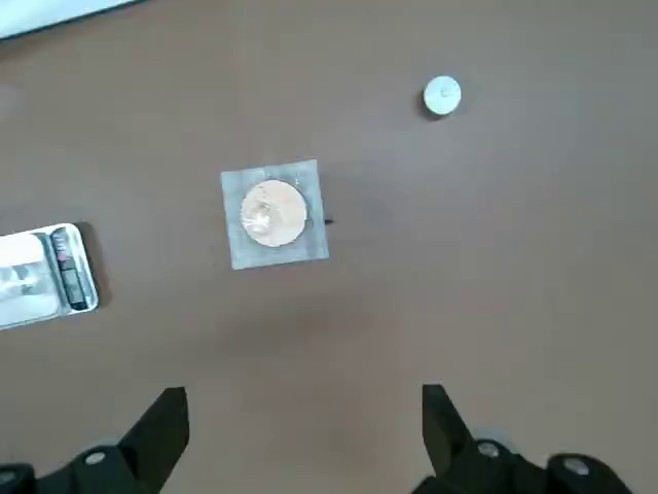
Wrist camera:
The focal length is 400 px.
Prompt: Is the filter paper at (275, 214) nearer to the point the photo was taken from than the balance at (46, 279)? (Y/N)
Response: Y

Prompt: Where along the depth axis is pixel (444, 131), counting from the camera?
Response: Roughly 59.2 centimeters from the viewpoint.

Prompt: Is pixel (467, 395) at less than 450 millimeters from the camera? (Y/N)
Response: N

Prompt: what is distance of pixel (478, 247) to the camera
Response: The camera is 60.9 centimeters from pixel (478, 247).

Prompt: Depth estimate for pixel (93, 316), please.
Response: 67.7 centimeters from the camera.

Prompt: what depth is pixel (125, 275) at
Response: Somewhere near 66.3 centimeters.

